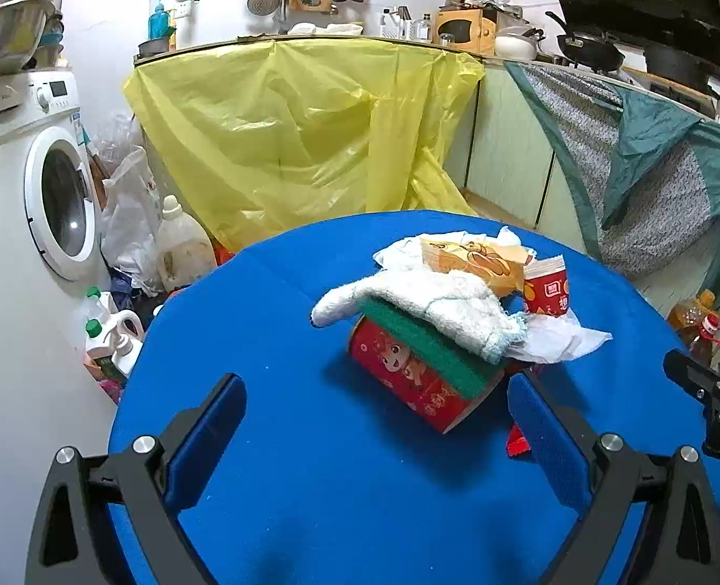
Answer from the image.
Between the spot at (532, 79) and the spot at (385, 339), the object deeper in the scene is the spot at (532, 79).
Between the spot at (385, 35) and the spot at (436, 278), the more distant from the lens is the spot at (385, 35).
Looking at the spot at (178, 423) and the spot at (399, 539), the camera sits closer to the spot at (178, 423).
